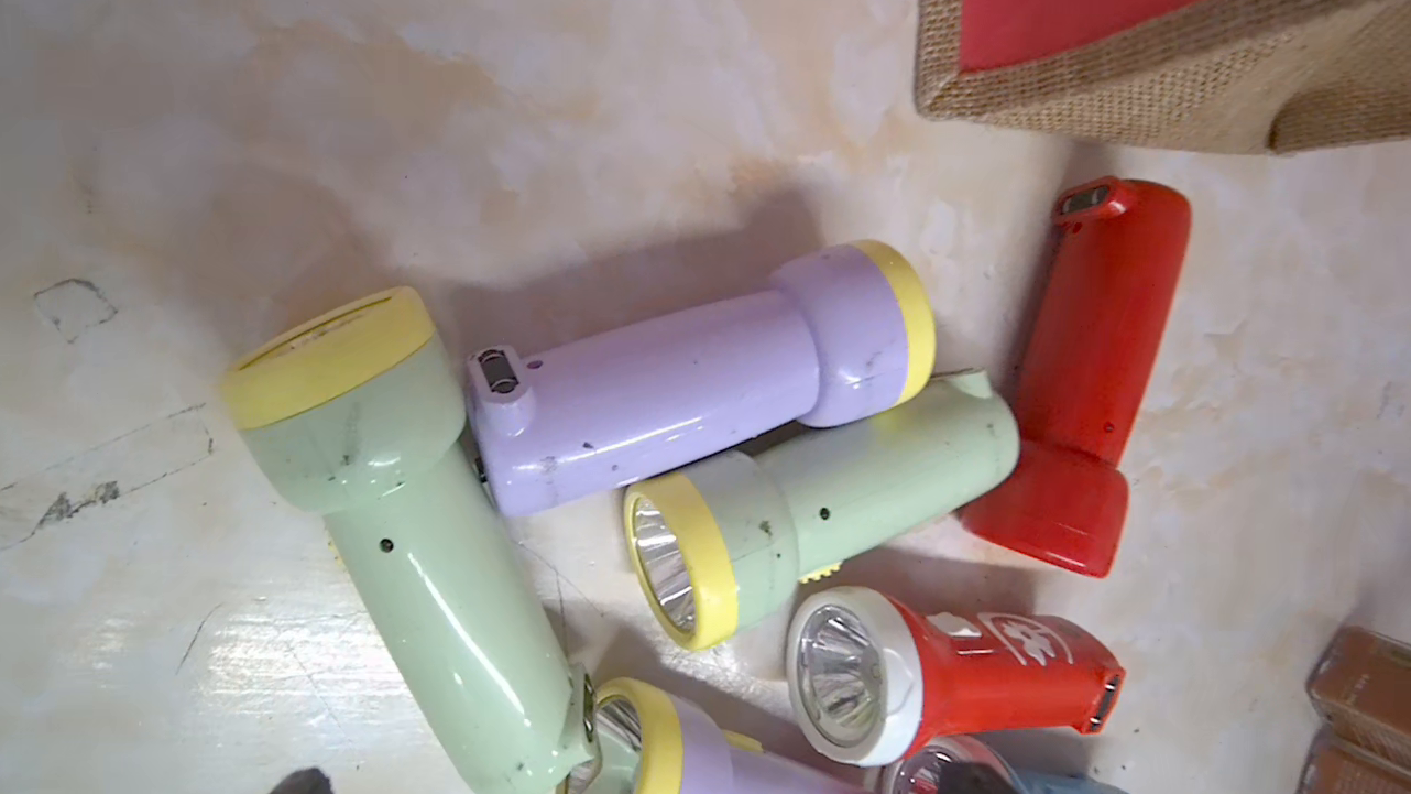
The span of the lilac flashlight at x=602, y=412 along its longest direction is 0.119 m.
Out of the lilac flashlight at x=602, y=412 and the red flashlight at x=1057, y=508, the one further from the camera is the red flashlight.
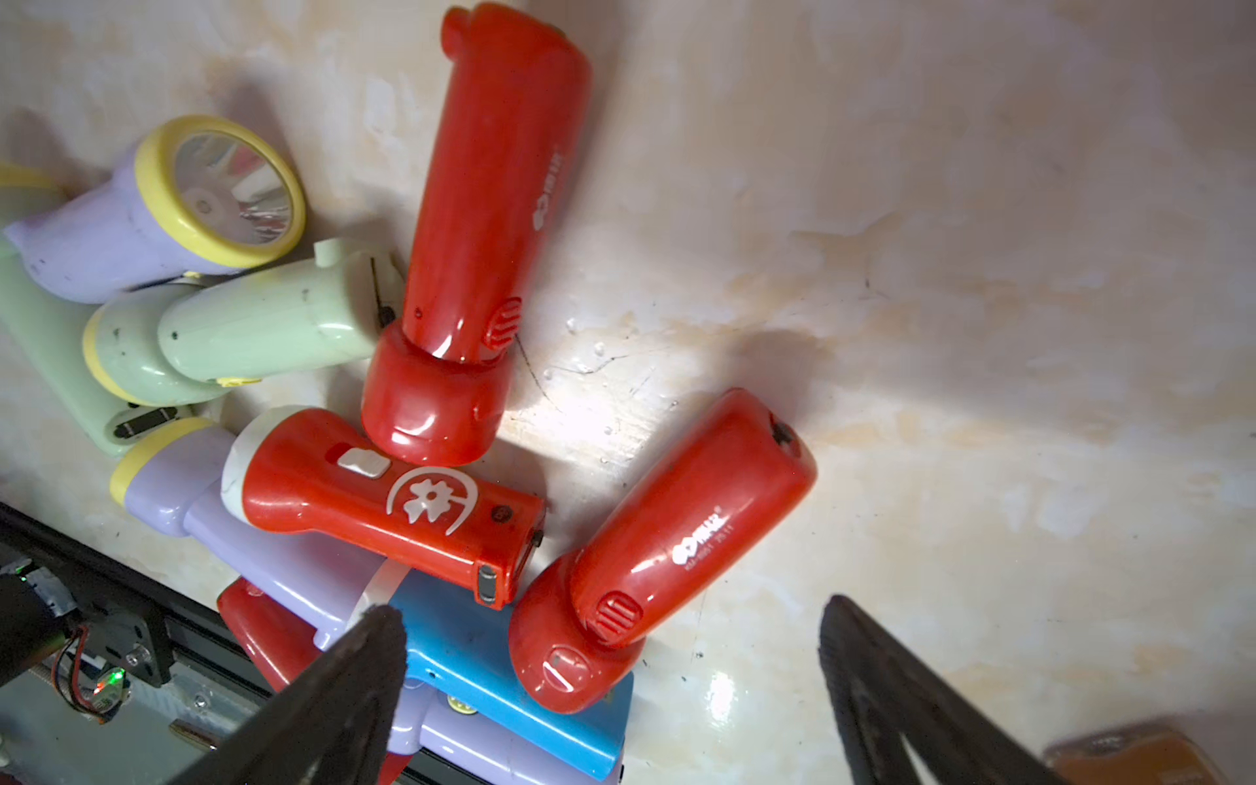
The span of the red flashlight at x=734, y=475 along its longest direction is 0.122 m.
